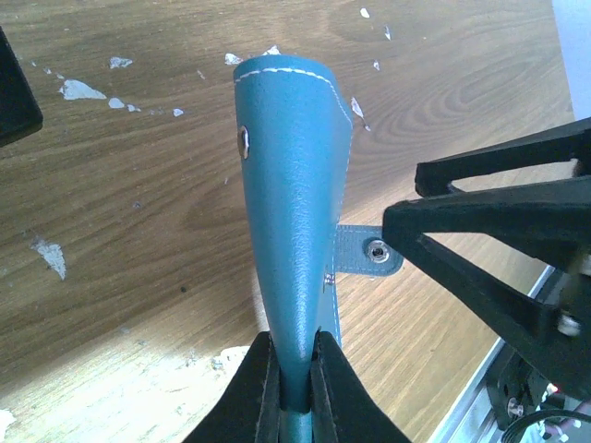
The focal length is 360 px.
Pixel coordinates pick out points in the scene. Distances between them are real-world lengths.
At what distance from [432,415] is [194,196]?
21.9 cm

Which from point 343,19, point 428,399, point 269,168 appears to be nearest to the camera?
point 269,168

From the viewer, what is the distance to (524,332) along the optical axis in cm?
11.1

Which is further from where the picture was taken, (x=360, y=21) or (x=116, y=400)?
(x=360, y=21)

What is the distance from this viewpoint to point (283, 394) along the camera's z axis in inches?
3.08

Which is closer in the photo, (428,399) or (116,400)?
(116,400)

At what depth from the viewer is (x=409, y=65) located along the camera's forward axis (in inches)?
9.67

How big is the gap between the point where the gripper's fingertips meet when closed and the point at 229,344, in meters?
0.072

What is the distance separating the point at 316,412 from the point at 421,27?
10.62 inches

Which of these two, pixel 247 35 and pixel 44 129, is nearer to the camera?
pixel 44 129

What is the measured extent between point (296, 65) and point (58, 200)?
0.327 feet

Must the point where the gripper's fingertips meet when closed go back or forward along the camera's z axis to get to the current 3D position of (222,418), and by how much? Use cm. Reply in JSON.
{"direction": "back", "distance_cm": 3.9}

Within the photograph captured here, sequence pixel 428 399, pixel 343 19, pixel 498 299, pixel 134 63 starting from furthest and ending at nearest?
1. pixel 428 399
2. pixel 343 19
3. pixel 134 63
4. pixel 498 299

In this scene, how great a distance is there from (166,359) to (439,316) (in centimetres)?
19.0

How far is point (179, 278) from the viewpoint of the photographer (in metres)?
0.146

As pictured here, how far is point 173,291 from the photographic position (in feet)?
0.475

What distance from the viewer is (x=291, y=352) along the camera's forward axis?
75 millimetres

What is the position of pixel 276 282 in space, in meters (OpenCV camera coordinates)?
(-0.004, 0.012, 0.073)

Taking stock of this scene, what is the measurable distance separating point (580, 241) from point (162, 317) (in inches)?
5.44

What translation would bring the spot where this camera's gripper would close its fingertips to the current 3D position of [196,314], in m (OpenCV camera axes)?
(-0.041, 0.003, 0.055)

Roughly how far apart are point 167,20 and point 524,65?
0.365 meters

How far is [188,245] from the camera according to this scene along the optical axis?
14.9 centimetres

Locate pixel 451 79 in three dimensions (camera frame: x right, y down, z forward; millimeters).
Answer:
(121, -112, 277)

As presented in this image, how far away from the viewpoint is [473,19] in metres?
0.303

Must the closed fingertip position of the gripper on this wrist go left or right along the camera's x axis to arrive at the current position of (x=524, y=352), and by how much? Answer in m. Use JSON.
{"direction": "right", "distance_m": 0.071}

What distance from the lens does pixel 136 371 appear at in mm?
135

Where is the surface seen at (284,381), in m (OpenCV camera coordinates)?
(-0.002, 0.033, 0.077)
